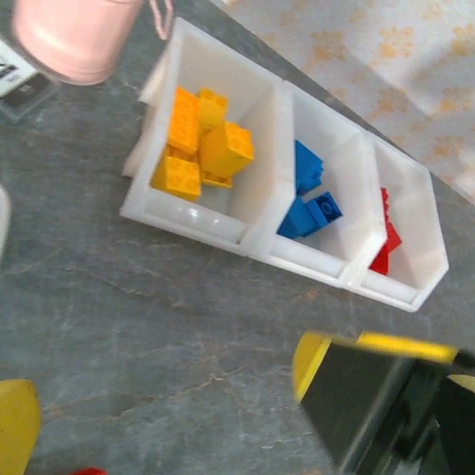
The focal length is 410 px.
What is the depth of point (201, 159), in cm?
37.5
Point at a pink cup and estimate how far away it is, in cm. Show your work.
Pixel: (75, 36)
Edges: (20, 42), (124, 42)
Apparent span = 124 − 20 = 104 px
True span ≈ 8.6 cm
Depth = focal length × true span / apparent span = 410 × 8.6 / 104 = 33.9 cm
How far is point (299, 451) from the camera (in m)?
0.355
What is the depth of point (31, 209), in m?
0.303
